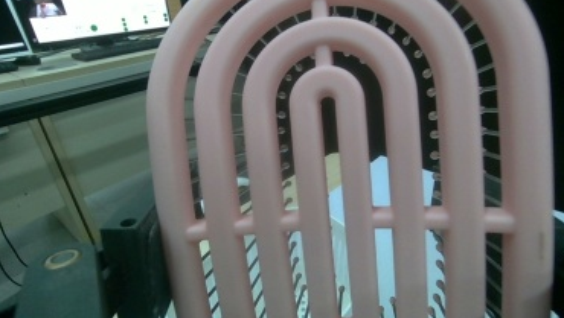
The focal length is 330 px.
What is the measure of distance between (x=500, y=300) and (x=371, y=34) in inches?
2.23

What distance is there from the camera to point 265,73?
64mm

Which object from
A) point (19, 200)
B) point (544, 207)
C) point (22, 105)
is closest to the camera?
point (544, 207)

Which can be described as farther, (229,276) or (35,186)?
(35,186)

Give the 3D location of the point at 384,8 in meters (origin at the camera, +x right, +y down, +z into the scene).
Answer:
(0.020, -0.029, 0.063)

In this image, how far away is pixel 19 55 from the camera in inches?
50.75

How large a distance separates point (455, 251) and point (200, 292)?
0.056 m

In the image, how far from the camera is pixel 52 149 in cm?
118.9

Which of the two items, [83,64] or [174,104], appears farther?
[83,64]

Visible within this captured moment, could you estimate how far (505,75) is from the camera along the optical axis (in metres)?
0.061

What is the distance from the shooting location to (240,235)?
0.220 ft

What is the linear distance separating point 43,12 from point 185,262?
1.644m

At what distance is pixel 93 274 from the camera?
6.2 centimetres

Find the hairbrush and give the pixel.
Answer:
(342, 168)

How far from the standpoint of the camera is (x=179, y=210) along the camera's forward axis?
0.074 meters

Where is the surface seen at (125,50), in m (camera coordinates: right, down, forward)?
(-0.649, -0.449, 1.375)

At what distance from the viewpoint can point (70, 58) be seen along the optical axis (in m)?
1.314

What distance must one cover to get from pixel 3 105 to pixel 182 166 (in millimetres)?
947
